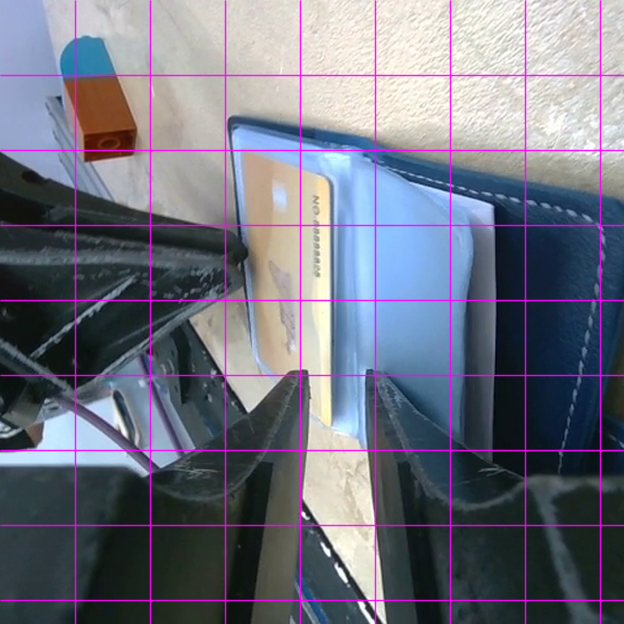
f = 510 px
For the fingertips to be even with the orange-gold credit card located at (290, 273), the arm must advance 3.6 centimetres.
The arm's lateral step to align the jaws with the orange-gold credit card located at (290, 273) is 1.4 centimetres to the left.
